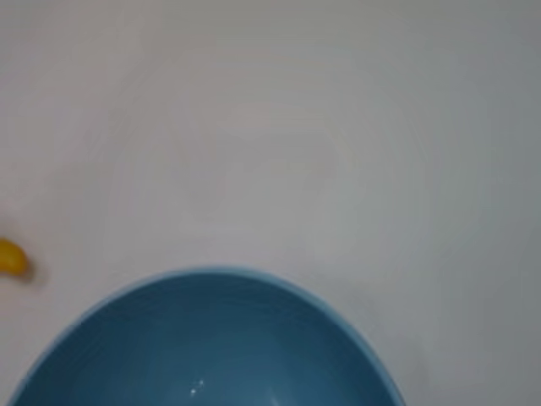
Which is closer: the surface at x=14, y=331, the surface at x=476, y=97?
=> the surface at x=14, y=331
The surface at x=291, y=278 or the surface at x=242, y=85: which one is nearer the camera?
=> the surface at x=291, y=278
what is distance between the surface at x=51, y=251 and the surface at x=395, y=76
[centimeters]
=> 25.3 cm
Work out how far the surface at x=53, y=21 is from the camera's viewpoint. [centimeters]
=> 45.8 cm
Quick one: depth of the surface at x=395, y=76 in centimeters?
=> 36.1 cm
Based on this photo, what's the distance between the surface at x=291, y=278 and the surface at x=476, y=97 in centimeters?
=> 17.6 cm
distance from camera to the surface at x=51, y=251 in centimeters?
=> 30.9 cm
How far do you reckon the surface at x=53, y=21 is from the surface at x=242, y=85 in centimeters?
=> 20.5 cm
